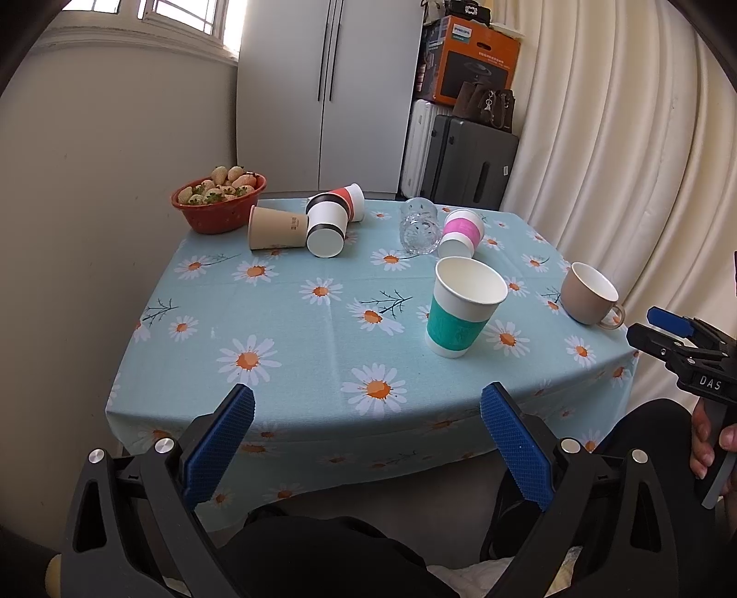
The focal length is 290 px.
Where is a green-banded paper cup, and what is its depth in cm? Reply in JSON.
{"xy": [449, 326], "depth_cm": 27.3}
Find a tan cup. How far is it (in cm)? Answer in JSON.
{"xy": [589, 296], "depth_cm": 33.8}
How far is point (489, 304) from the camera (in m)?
0.240
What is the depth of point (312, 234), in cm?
39.2
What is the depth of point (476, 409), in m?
0.276
